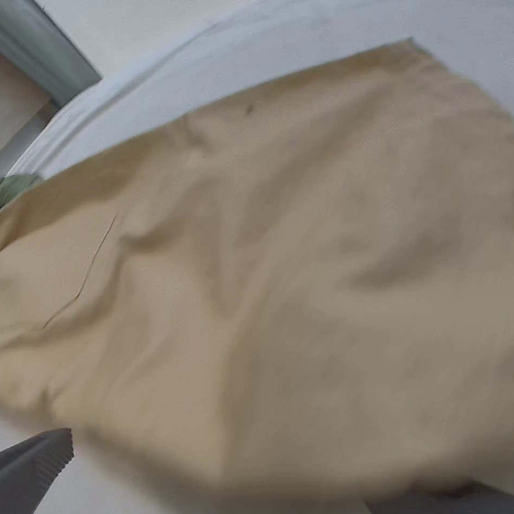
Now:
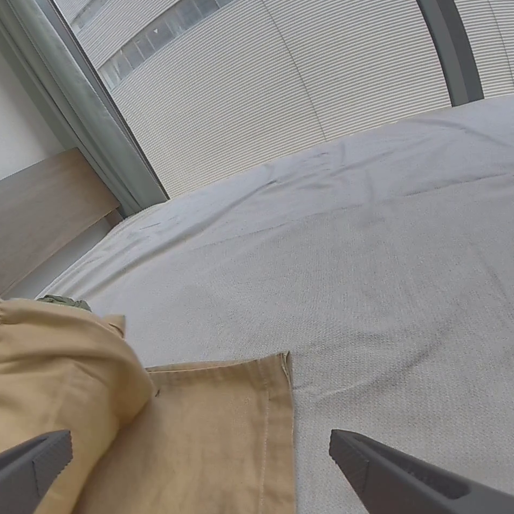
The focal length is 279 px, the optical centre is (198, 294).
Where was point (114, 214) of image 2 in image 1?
[47, 108]
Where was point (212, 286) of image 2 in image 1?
[169, 101]
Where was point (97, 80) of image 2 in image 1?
out of view
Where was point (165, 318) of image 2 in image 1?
[126, 139]
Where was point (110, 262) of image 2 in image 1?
[55, 140]
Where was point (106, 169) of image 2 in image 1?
[31, 61]
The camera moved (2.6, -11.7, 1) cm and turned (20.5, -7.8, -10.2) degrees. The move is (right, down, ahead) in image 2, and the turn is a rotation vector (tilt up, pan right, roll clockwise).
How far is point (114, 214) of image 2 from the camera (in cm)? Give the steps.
Match in image 1: (47, 108)
Lens distortion: too large to triangulate
Estimated depth ≈ 146.0 cm
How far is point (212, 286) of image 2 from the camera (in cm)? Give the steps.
Match in image 1: (169, 101)
Lens distortion: too large to triangulate
Estimated depth ≈ 39.8 cm
